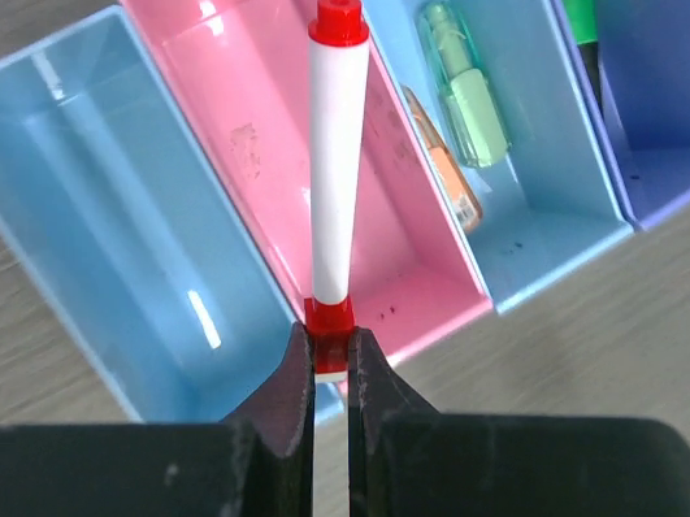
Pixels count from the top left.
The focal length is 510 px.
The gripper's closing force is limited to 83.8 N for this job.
### Could you estimate how far the pink bin near <252, 151> is from the camera? Tell me briefly.
25.2 cm.

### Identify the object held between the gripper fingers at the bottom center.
It is a white marker with red ends.

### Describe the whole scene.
A dark two-fingered gripper holds a white marker with red ends above a row of colored plastic bins. The bins are light blue, pink, blue and purple-blue, and they sit on a grayish surface. Some small items, including a pale green one and an orange-brown one, lie in the blue bin right of the pink one.

### Pixel <360, 365> closer than 5 cm to the lens?
Nope.

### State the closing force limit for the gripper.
83.8 N

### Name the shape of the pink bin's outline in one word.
Rectangular

